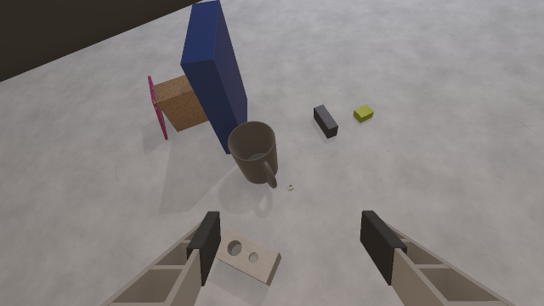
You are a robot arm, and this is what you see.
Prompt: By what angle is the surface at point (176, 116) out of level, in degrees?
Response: roughly 90 deg

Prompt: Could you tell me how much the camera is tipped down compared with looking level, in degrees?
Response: roughly 57 deg

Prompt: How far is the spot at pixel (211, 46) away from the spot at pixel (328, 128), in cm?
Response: roughly 24.7 centimetres

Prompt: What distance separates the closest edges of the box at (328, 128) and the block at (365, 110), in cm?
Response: roughly 5.3 centimetres

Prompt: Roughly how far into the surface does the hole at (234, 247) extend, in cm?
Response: roughly 2.6 centimetres

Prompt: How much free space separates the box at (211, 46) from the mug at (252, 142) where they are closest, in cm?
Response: roughly 0.7 centimetres

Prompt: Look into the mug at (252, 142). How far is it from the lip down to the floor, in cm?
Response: roughly 8.9 centimetres

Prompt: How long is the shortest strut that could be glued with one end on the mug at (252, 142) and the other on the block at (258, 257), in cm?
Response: roughly 8.5 centimetres

